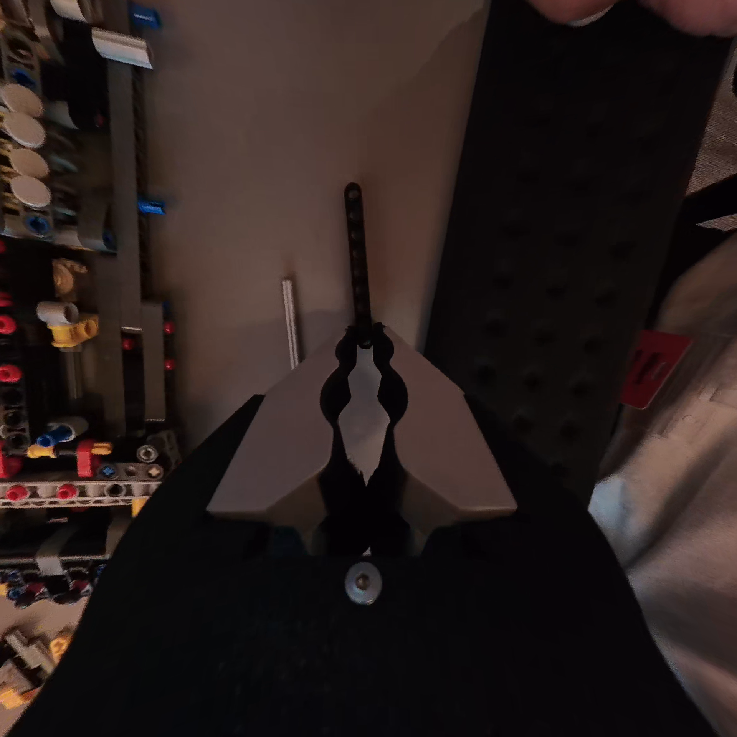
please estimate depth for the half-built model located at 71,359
About 12.8 cm from the camera.

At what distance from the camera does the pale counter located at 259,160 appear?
Somewhere near 13.2 cm.

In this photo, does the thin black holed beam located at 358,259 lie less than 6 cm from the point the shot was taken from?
No.

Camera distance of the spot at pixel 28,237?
It's about 10.4 cm away.

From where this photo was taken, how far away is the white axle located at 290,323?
Maybe 14.4 cm.

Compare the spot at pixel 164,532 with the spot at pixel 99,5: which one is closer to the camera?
The nearer one is the spot at pixel 164,532.

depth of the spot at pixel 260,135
Depth: 13.0 cm.

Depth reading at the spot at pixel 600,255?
Somewhere near 13.8 cm.

